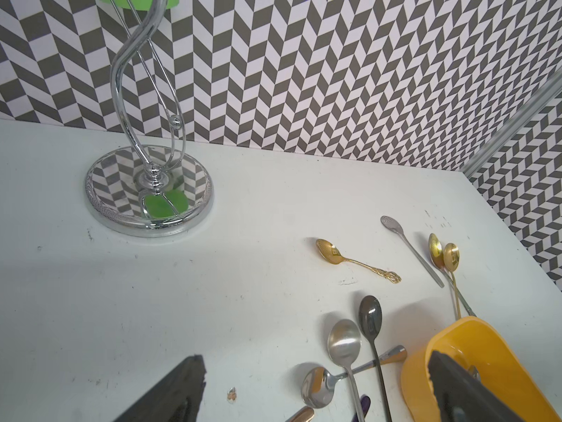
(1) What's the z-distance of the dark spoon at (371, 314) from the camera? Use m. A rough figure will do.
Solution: 0.31 m
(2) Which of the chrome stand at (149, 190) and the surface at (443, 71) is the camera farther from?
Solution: The surface at (443, 71)
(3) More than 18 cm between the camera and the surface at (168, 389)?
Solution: No
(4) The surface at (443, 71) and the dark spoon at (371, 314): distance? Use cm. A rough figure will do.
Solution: 49 cm
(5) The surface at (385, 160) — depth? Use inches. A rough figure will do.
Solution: 25 in
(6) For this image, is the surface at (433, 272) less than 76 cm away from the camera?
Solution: Yes
